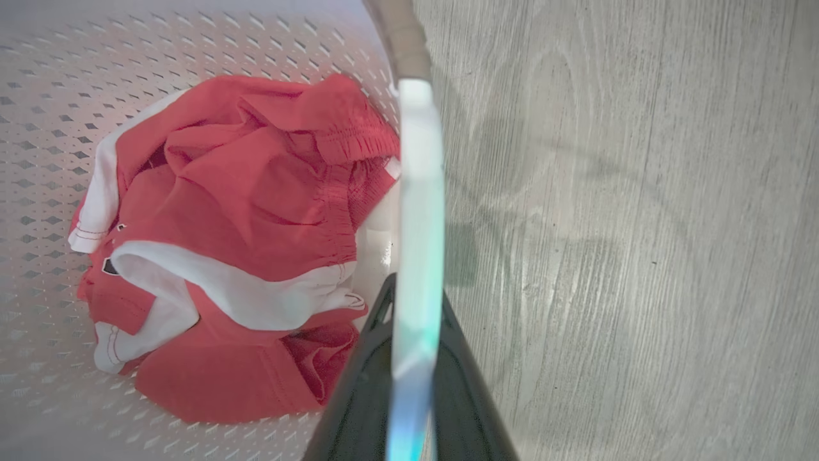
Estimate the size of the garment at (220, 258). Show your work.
Real span ≈ 19.6 cm
Edges: (185, 418), (261, 79)
Apparent span = √((261 − 185)² + (418 − 79)²) = 347 px
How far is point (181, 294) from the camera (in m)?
0.178
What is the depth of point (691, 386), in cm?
22.3
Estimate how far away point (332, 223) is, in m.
0.185
